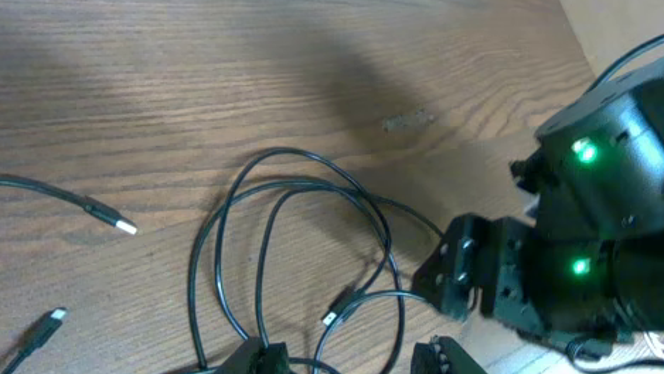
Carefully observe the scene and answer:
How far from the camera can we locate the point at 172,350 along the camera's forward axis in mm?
316

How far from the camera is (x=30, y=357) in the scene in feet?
0.91

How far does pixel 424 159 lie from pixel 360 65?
0.12m

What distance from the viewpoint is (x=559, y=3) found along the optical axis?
82.4 centimetres

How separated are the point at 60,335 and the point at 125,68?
0.650ft

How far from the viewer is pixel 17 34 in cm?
33.1

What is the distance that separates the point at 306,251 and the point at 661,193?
0.879 ft

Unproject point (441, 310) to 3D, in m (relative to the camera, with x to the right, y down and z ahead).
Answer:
(0.067, 0.076, 0.278)

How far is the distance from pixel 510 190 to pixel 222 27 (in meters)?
0.39

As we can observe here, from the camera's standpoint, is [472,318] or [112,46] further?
[472,318]

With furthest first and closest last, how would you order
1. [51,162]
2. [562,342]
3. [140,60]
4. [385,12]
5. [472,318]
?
[385,12] > [472,318] > [140,60] > [51,162] > [562,342]

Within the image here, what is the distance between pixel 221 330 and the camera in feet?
1.11

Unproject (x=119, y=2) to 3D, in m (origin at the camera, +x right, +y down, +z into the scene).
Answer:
(-0.170, -0.148, 0.379)

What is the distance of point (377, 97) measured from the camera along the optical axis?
1.636ft

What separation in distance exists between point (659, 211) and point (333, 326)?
25.8cm

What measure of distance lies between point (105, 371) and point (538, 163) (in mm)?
315

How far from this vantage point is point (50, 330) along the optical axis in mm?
282

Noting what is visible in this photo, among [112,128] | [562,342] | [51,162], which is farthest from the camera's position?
[112,128]

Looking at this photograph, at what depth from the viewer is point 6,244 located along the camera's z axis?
28.8 centimetres

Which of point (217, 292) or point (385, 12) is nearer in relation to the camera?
point (217, 292)

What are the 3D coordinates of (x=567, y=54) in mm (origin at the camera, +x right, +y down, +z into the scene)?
(404, -227, 775)

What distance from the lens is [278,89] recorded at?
0.43 meters
